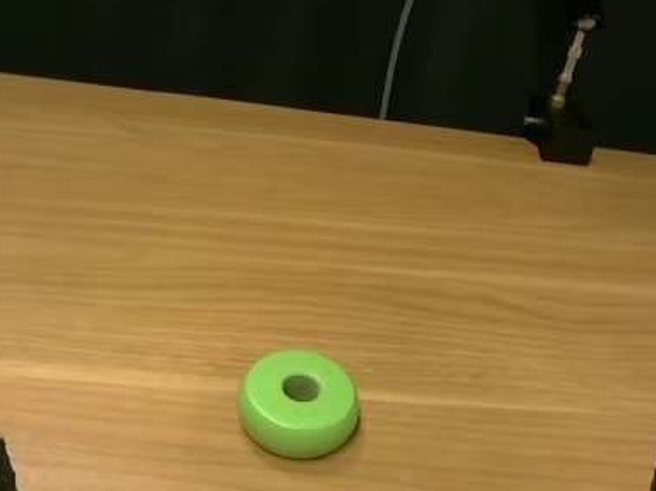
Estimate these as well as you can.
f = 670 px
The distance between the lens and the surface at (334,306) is 37.4cm.
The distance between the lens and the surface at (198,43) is 63.0cm.
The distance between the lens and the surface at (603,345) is 38.1cm.
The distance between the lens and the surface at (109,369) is 30.8cm.
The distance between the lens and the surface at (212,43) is 63.1cm.
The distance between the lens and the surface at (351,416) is 28.5cm.
